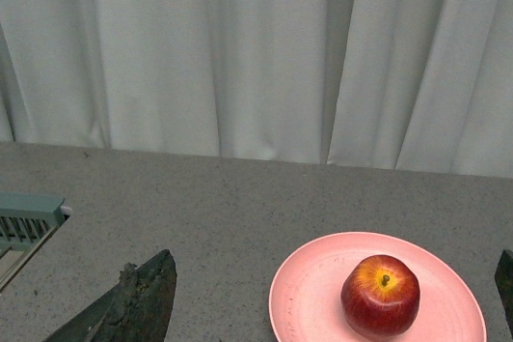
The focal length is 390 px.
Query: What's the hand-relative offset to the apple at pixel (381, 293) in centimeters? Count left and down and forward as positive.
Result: [-7.2, 20.2, 19.3]
